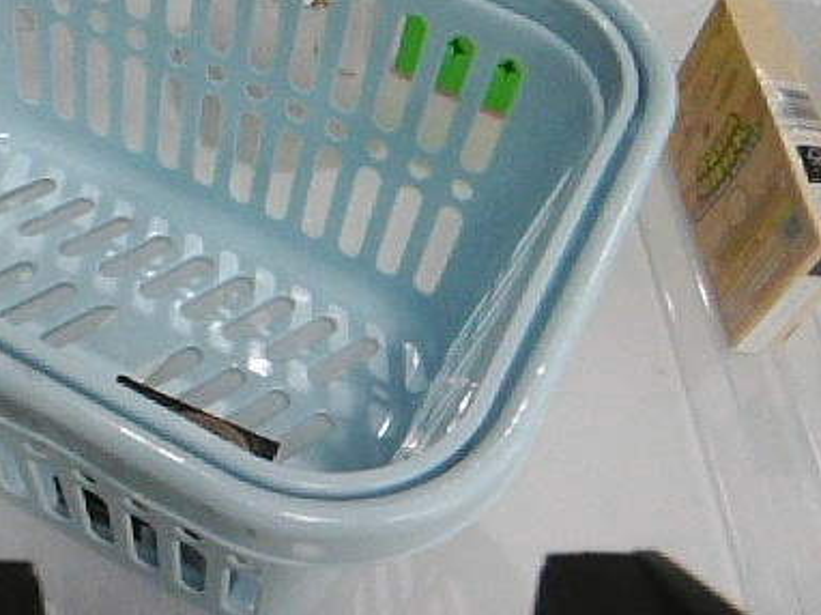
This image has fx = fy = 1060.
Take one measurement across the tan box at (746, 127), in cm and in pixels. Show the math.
True span ≈ 15.8 cm
Endpoints: (709, 13), (807, 314)
Apparent span = √((807 − 709)² + (314 − 13)²) = 317 px
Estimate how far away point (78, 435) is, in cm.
25.0
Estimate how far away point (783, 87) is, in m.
0.482
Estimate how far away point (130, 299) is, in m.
0.478
